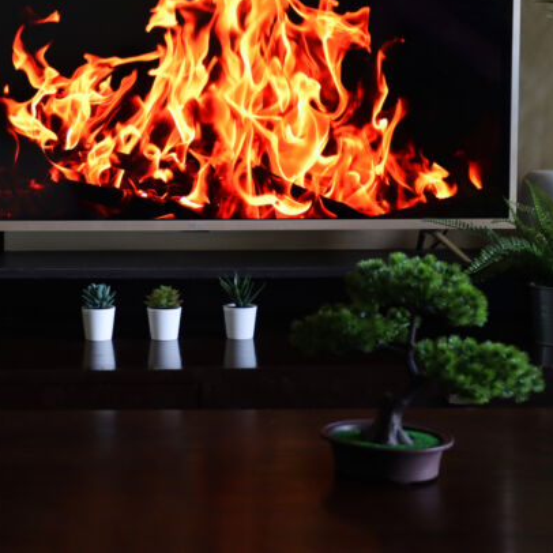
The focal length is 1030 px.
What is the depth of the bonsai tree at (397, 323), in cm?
124.5
